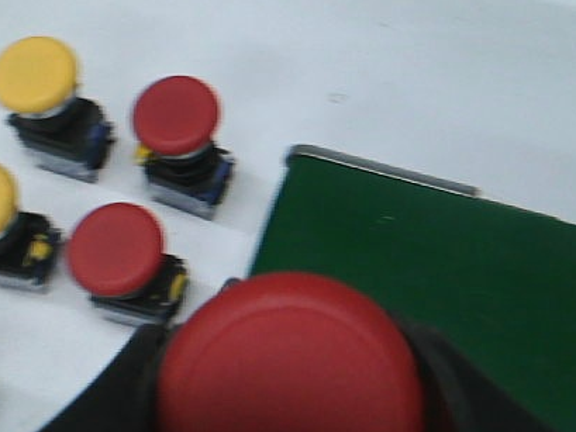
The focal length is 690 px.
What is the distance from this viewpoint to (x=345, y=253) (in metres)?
0.27

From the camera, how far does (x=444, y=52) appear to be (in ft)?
1.27

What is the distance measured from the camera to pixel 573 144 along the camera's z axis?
36.4 cm

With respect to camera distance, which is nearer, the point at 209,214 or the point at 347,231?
the point at 347,231

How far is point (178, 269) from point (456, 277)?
0.12m

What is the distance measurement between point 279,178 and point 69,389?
0.14 m

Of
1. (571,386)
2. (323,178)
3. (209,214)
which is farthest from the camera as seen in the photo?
(209,214)

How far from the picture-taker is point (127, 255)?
262mm

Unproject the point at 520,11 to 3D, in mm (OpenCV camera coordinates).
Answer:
(133, -117, 398)

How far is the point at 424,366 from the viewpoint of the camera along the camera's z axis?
106 millimetres

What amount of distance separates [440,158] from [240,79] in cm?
11.7

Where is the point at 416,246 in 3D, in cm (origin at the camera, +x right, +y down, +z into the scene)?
(5.0, 1.2, 27.0)

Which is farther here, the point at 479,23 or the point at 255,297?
the point at 479,23

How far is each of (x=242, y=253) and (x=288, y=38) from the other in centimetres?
13.3

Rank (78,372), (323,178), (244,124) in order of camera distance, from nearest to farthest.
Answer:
(323,178) < (78,372) < (244,124)

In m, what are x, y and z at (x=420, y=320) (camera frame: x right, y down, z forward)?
(0.049, 0.039, 0.259)

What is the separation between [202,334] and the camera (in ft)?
0.33

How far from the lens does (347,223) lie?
274 millimetres

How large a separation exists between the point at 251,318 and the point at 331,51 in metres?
0.31

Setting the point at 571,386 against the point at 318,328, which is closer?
the point at 318,328

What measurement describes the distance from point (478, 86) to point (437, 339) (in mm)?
293

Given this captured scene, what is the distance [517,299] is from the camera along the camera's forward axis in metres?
0.26

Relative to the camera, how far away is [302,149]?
0.29 metres
